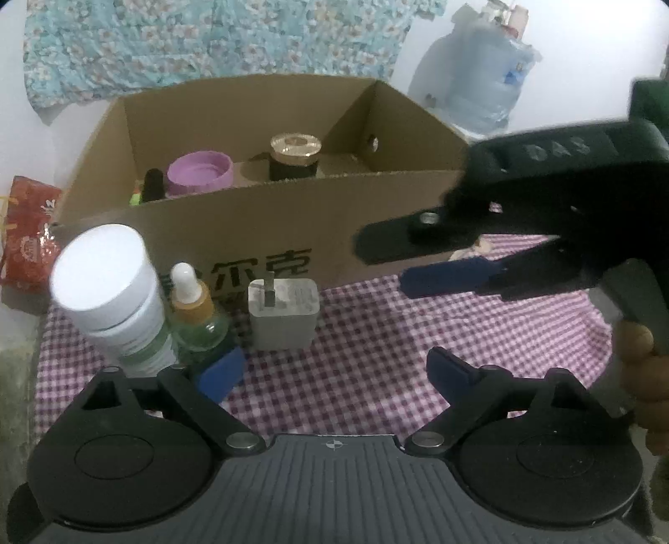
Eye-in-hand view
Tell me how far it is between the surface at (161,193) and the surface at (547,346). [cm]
43.7 cm
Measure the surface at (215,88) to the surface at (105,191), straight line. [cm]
15.6 cm
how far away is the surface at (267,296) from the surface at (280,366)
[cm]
6.6 cm
